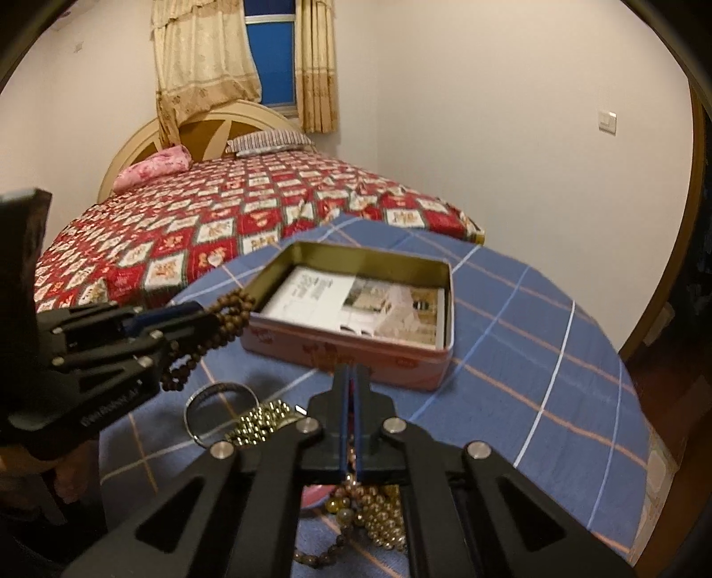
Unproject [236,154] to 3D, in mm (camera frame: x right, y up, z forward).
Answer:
(-796, 1067, 1618)

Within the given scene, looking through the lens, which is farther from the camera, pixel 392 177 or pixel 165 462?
pixel 392 177

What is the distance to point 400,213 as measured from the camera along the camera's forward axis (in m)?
0.54

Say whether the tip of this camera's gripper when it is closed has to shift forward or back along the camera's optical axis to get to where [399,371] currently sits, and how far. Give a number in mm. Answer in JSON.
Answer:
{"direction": "forward", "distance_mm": 78}

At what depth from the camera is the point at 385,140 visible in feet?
6.86

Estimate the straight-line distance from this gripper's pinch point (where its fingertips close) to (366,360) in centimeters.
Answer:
8.4

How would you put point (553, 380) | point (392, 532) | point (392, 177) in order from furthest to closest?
point (392, 177) > point (553, 380) > point (392, 532)

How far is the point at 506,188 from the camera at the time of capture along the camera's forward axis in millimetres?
1192

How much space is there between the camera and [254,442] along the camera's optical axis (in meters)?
0.16

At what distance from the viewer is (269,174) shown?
97.3 centimetres

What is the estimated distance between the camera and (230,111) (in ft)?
5.22

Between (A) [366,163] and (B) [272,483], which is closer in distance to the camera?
(B) [272,483]

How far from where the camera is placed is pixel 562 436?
156 millimetres

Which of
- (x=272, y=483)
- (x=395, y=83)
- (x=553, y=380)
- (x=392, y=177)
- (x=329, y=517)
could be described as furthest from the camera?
(x=392, y=177)

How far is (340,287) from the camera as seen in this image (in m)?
0.33

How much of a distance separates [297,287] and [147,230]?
0.52m

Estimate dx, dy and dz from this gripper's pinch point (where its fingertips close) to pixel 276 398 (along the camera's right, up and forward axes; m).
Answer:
(-0.060, -0.042, 0.080)

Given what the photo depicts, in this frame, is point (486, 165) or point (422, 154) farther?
point (422, 154)

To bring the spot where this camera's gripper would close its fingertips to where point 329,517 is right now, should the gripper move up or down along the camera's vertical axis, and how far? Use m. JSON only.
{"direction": "down", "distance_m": 0.099}

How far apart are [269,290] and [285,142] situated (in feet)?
5.92

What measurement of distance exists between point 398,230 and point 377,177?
592 mm

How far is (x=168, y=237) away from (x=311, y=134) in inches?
79.33

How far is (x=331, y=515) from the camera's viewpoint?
0.13 meters

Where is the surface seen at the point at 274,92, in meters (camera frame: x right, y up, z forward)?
(-0.608, 1.750, 1.700)

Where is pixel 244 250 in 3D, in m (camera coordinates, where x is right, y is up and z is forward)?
(-0.174, 0.091, 0.434)

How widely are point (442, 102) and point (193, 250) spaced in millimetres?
1768

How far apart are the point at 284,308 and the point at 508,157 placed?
4.716 ft
